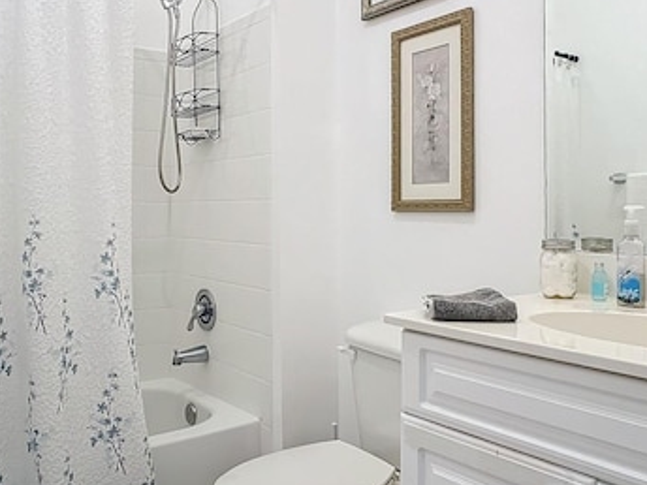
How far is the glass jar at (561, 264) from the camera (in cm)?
140.1
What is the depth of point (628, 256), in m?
1.31
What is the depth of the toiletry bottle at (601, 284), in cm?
136.7
